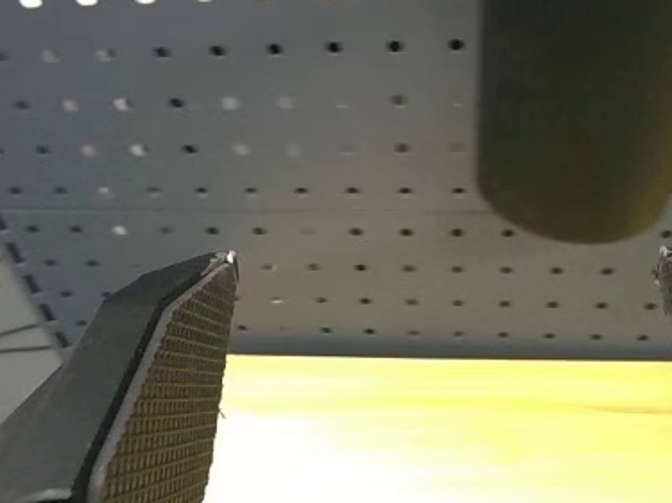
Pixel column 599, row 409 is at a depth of 339 mm.
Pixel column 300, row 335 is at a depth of 390 mm.
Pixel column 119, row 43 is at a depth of 278 mm.
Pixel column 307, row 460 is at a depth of 345 mm.
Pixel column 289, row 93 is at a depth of 280 mm.
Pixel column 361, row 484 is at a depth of 335 mm.
